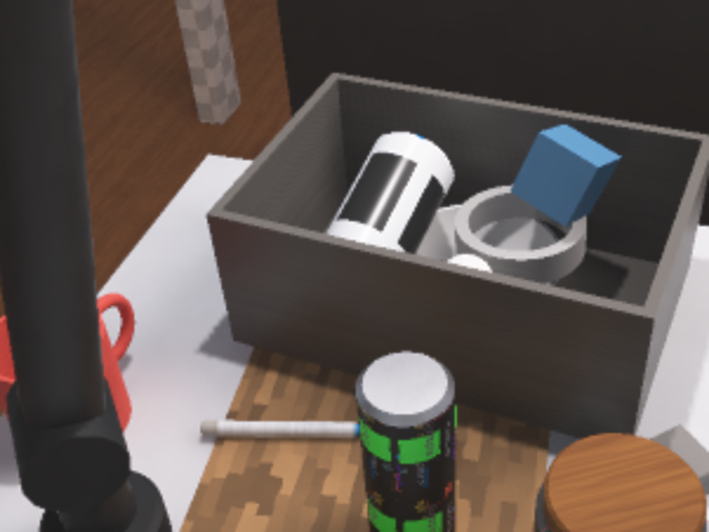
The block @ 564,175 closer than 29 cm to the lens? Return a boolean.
False

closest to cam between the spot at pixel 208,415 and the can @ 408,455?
can @ 408,455

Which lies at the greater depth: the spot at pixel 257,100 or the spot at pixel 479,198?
spot at pixel 257,100

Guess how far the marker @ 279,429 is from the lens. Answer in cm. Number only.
66.3

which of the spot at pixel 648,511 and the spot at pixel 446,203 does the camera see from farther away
spot at pixel 446,203

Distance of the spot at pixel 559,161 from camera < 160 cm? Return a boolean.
True

